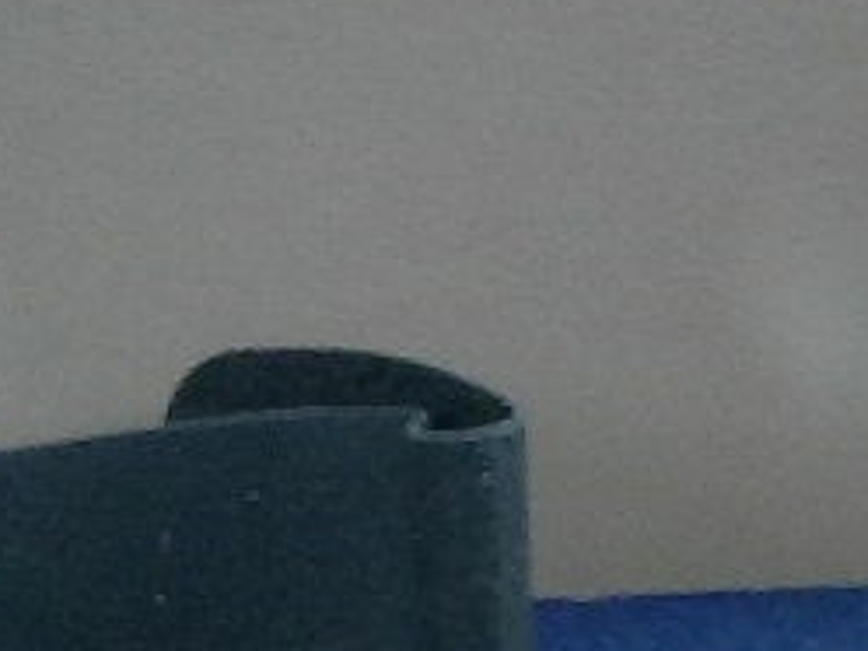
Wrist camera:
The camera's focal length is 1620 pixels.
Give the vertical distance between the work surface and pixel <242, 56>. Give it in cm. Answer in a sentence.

It's 0.0 centimetres up.

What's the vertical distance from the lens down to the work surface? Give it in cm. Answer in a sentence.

The camera is at 18.1 centimetres.

